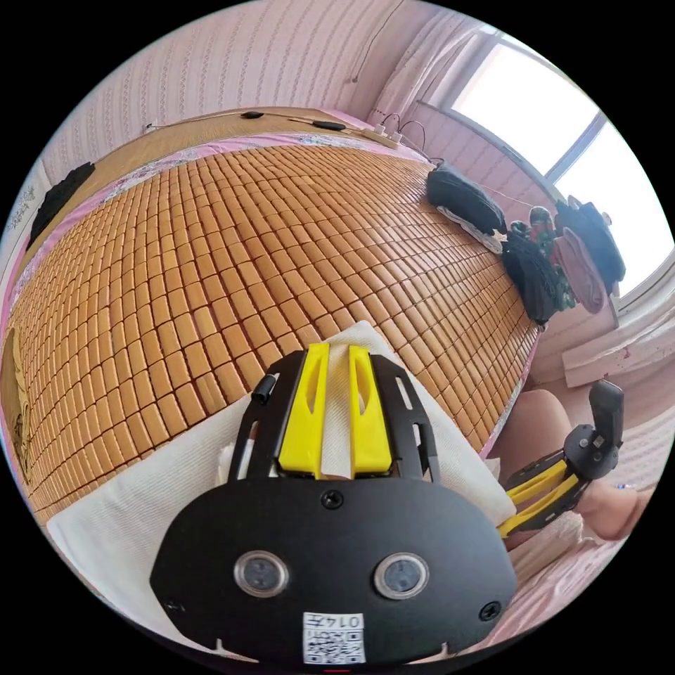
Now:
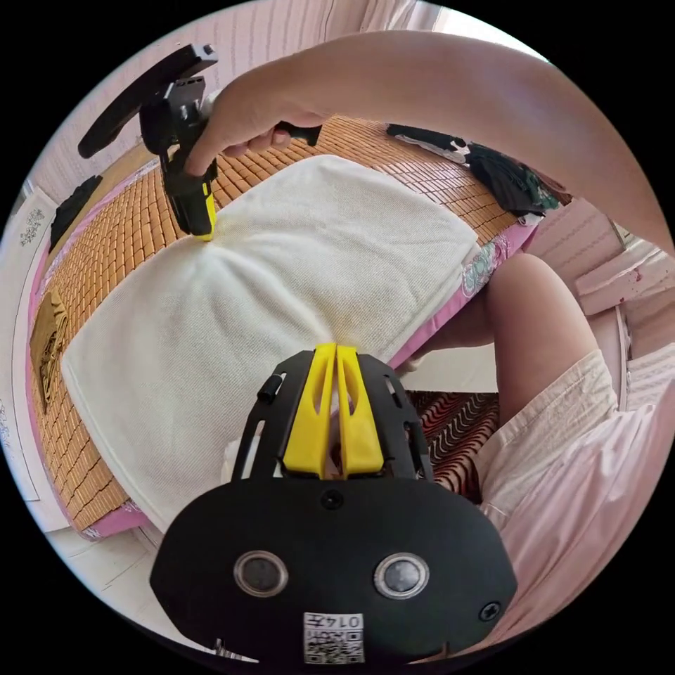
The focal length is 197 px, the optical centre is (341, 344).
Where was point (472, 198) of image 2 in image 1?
[508, 312]
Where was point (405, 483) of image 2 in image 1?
on the gripper
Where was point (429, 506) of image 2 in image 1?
on the gripper
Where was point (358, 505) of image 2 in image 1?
on the gripper
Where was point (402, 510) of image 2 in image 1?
on the gripper
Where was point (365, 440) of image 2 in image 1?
moved
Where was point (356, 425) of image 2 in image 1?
moved
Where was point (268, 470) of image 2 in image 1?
on the gripper
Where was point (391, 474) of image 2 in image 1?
on the gripper
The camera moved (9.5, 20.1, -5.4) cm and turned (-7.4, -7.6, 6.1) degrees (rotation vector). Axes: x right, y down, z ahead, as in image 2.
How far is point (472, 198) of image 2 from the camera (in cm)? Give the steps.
Same point in image 1: (508, 312)
Lens distortion: too large to triangulate
Estimated depth ≈ 34.1 cm
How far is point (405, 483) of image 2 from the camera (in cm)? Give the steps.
Same point in image 1: it moves with the camera, so can't triangulate
Estimated depth ≈ 4.9 cm
